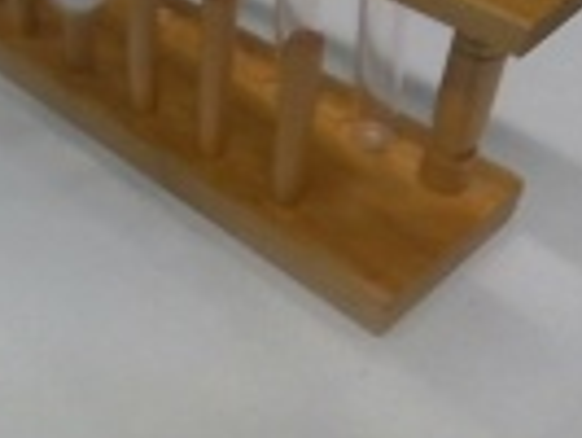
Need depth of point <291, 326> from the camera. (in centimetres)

27.3

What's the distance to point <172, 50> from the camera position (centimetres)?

33.4

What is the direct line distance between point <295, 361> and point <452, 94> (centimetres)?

8.3

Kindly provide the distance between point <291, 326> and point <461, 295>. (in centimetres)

5.0

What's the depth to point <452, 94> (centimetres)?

27.1

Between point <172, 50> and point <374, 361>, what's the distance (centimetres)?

13.3

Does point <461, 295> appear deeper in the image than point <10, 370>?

yes

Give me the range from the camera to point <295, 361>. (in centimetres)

26.5

